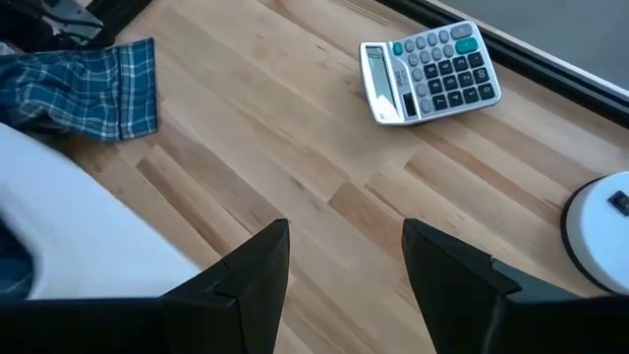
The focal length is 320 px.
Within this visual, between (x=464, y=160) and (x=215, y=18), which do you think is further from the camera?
(x=215, y=18)

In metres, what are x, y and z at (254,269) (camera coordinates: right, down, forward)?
(-0.014, 0.020, 0.069)

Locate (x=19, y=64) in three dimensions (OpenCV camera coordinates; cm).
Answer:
(-41.9, -15.9, 44.4)

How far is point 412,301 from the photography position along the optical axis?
0.34 m

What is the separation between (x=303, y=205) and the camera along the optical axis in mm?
394

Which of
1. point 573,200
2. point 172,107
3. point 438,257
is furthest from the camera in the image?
point 172,107

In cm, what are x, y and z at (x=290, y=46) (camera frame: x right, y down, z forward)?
(-4.1, -19.4, 47.1)

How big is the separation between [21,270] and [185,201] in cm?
17.8

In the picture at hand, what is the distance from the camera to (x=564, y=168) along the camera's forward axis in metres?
0.35

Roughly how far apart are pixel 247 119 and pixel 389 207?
8.99 inches

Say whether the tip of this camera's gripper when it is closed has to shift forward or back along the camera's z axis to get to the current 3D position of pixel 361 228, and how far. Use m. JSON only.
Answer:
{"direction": "forward", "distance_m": 0.264}

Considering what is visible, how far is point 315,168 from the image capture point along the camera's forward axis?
40.6cm

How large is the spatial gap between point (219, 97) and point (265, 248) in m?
0.43

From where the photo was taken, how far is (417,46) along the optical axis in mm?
400

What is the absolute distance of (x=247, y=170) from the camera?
0.42 m

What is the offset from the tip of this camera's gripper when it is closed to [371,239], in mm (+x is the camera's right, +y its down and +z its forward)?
(50, 52, 259)

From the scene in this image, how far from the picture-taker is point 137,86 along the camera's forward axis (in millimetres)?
492

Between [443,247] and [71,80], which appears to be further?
[71,80]

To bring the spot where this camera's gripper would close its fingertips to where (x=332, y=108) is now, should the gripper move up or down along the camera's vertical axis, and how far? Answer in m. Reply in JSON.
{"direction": "up", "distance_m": 0.111}

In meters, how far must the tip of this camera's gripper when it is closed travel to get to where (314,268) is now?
0.27

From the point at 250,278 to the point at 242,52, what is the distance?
0.48 meters

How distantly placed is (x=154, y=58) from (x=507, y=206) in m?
0.55

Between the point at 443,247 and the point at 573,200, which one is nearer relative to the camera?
the point at 443,247

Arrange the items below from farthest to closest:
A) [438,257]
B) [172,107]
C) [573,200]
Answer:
1. [172,107]
2. [573,200]
3. [438,257]

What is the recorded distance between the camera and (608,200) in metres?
0.31

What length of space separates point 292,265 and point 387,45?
29.8 centimetres

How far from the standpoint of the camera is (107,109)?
48.1 cm
